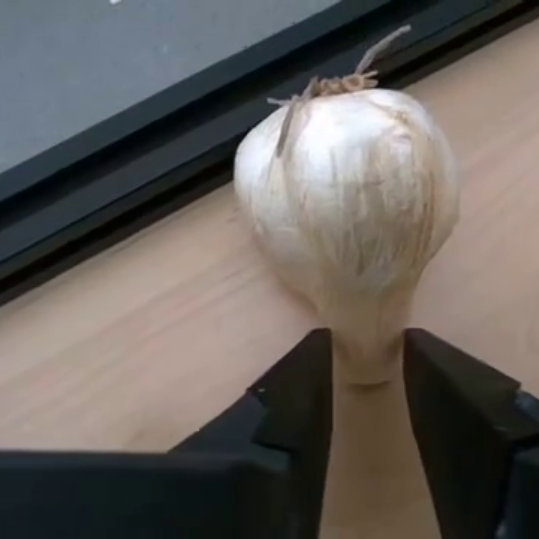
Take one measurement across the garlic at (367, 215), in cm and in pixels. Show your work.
Real span ≈ 3.9 cm
Edges: (268, 262), (457, 174)
Span in pixels = √((457 − 268)² + (262 − 174)²) = 208 px
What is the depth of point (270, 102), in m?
0.11
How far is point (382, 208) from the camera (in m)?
0.08
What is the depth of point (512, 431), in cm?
6.2
